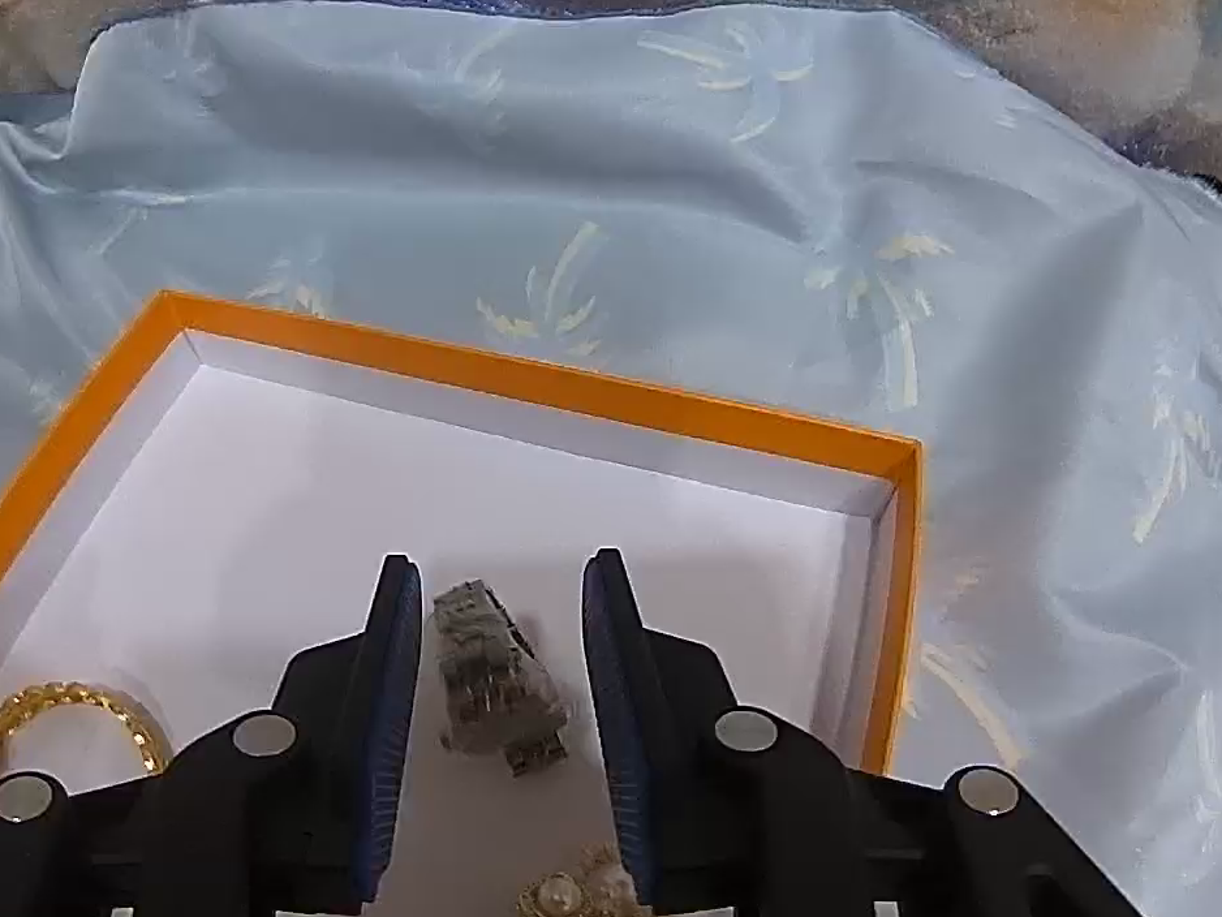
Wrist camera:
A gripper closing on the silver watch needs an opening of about 2.2 cm.
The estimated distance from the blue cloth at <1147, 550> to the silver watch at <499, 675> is 15.5 cm.
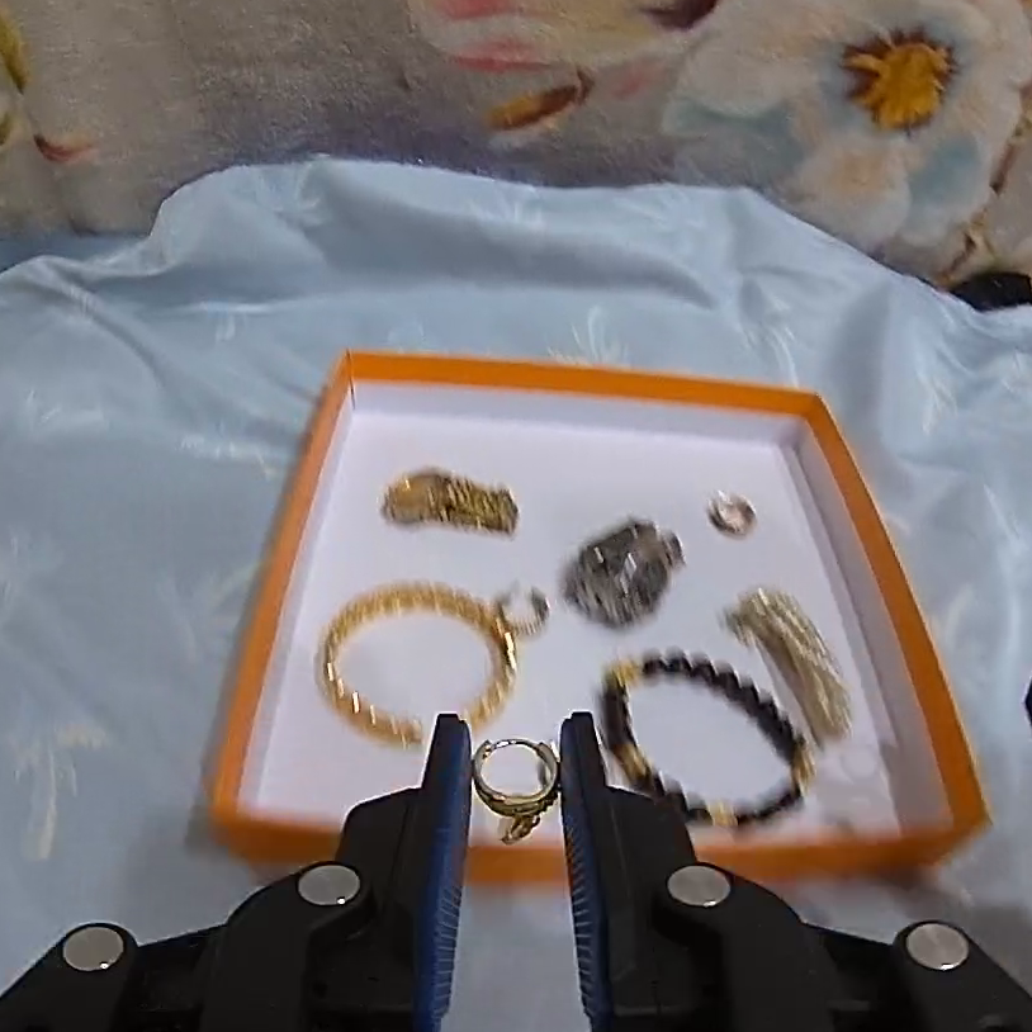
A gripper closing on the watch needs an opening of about 3.3 cm.
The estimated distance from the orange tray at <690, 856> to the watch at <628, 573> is 17.5 cm.
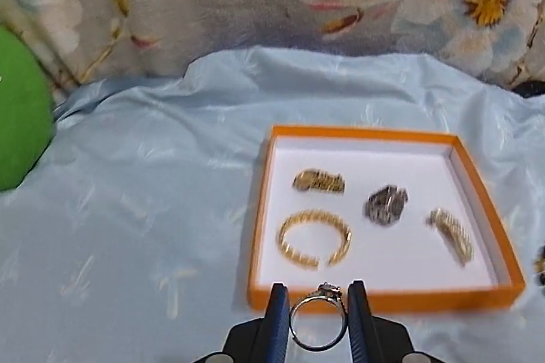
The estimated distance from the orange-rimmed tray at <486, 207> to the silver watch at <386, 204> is 9.7 cm.
